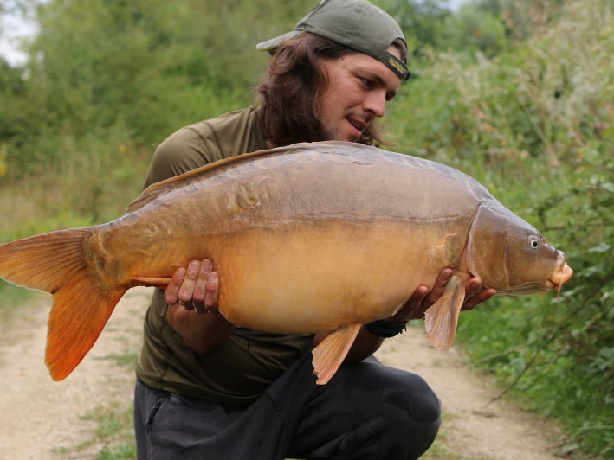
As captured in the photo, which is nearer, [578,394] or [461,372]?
[578,394]

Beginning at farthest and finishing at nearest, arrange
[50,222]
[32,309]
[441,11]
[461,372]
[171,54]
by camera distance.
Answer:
[441,11] > [171,54] > [50,222] > [32,309] > [461,372]

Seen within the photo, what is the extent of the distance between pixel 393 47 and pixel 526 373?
2389 millimetres

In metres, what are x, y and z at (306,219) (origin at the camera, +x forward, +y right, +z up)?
(1.72, 0.00, 0.02)

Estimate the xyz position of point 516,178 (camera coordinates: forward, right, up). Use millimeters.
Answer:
(6074, 1565, 385)

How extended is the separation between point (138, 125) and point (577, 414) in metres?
13.7

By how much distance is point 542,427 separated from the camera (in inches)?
148

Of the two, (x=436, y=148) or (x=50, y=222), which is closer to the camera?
(x=436, y=148)

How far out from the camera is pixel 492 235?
1747 mm

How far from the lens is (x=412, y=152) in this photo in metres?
7.26

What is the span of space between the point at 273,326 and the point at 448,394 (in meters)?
2.71

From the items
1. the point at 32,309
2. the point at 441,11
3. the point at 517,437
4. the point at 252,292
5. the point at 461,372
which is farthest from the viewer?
the point at 441,11

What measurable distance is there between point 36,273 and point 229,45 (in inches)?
866

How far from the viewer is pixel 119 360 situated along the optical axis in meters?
4.94

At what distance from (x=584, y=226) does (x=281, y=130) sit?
2186 mm

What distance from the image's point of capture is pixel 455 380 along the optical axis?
4.48 m

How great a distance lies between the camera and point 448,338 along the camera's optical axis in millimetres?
1735

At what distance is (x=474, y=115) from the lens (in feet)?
22.9

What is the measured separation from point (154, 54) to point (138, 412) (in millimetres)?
15814

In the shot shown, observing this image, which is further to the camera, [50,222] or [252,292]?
[50,222]

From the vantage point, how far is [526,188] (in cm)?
568

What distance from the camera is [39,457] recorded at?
350 cm

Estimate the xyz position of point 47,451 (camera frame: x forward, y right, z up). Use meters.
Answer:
(3.55, -1.12, -0.96)
